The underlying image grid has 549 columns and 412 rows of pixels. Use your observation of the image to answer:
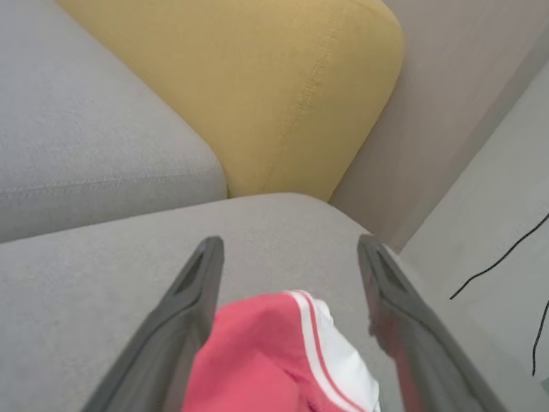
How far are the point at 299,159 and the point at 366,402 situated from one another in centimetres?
48.0

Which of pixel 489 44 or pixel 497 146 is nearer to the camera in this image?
pixel 489 44

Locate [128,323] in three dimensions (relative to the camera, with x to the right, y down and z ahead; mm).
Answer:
(-104, 84, 246)

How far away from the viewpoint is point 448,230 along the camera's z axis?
0.943 meters

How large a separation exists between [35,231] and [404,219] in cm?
68.8

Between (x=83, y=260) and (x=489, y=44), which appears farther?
(x=489, y=44)

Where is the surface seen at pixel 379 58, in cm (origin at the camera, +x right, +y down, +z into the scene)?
(19.1, -26.7, 62.5)

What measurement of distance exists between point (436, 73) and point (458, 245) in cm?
48.4

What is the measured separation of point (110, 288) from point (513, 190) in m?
0.926

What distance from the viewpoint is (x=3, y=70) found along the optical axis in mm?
491

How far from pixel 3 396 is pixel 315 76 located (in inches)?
21.12

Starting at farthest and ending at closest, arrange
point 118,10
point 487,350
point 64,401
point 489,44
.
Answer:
1. point 118,10
2. point 489,44
3. point 487,350
4. point 64,401

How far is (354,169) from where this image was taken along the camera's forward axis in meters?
0.834

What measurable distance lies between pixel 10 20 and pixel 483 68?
889 mm

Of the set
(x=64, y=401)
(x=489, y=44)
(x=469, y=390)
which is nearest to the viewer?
(x=469, y=390)

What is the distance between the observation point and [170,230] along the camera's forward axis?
0.364 m

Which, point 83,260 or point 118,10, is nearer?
point 83,260

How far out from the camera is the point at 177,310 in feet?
0.254

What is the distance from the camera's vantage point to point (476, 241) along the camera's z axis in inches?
35.42

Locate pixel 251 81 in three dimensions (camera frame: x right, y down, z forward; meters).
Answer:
(-0.039, -0.214, 0.607)

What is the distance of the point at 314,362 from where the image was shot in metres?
0.251

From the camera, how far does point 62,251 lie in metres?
0.287

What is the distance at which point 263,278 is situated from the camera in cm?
34.3
